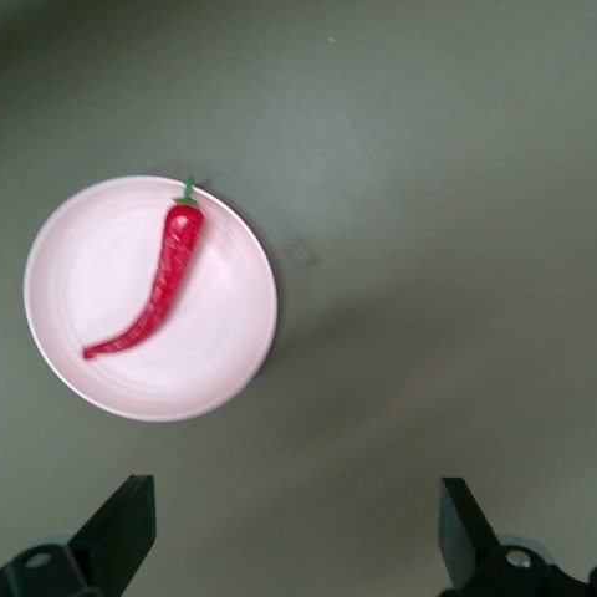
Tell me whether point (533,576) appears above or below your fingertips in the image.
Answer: below
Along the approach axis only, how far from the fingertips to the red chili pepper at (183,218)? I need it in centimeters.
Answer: 21
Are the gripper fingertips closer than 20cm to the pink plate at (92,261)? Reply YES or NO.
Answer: NO
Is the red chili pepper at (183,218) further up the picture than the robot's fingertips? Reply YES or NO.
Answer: YES
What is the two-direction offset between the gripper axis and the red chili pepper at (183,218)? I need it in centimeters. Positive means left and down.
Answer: (10, -11)
